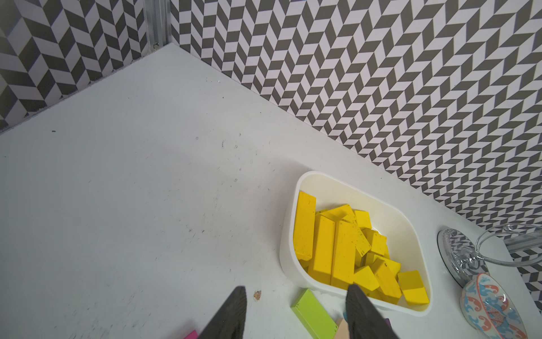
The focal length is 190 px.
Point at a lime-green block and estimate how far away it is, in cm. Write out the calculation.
Position in the image: (314, 315)
Endpoints: (303, 325), (324, 309)
Size in the image = √((324 − 303)² + (325 − 309)²) = 26 px
True size ≈ 3.4 cm
Depth = focal length × true size / size in the image = 190 × 3.4 / 26 = 24.8 cm
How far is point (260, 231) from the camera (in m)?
0.286
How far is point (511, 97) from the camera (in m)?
0.376
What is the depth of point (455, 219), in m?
0.589
